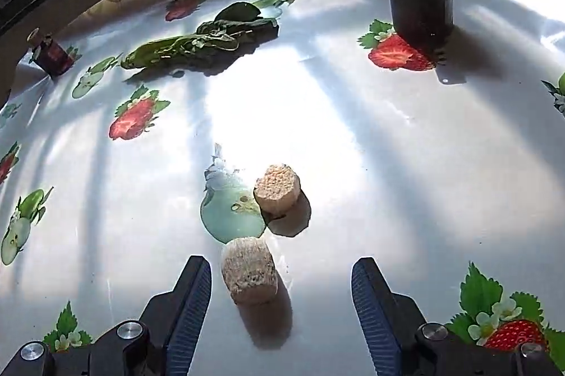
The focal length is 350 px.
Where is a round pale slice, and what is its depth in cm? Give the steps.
Position in the image: (276, 190)
Endpoints: (260, 207), (294, 172)
Span in pixels = √((294 − 260)² + (207 − 172)²) = 49 px
Physical span ≈ 2.8 cm
Depth = focal length × physical span ÷ span in pixels = 350 × 2.8 ÷ 49 = 20.0 cm
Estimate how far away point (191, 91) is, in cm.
31.8
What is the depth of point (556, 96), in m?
0.189
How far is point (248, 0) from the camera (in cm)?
41.7
